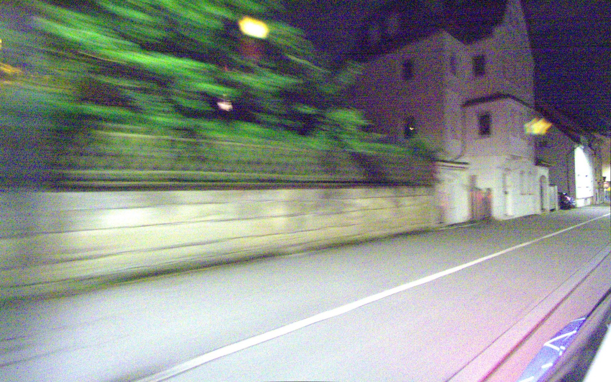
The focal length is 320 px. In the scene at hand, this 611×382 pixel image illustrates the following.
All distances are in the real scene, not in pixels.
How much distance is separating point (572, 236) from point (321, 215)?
316 inches

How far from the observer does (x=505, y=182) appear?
50.6ft

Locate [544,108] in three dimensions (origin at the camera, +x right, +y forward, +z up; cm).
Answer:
(2477, 3217, 778)

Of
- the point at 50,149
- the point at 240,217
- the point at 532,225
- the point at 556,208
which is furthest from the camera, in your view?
the point at 556,208

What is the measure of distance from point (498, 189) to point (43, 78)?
16.7 metres

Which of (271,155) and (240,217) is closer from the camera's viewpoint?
(240,217)

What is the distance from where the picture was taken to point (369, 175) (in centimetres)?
894

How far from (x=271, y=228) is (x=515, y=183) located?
15302 millimetres

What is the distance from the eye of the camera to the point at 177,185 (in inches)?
210

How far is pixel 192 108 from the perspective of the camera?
5592 millimetres

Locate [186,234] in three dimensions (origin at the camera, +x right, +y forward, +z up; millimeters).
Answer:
(-1983, 5449, -785)

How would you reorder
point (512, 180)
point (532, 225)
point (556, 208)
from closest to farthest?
point (532, 225) < point (512, 180) < point (556, 208)

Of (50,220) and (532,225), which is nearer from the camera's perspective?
(50,220)

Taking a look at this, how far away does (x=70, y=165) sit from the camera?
4.78m

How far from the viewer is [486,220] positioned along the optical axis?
13928mm

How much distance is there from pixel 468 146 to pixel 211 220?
14533 mm

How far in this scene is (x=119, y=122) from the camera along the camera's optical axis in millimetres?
5219

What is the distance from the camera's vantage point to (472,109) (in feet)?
51.6

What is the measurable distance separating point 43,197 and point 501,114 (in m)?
16.9

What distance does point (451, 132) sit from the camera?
49.1 ft

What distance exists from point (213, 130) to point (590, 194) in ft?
124

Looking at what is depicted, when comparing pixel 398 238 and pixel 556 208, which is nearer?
pixel 398 238

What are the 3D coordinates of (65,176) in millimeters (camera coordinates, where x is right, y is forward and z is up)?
(-3361, 4504, 143)
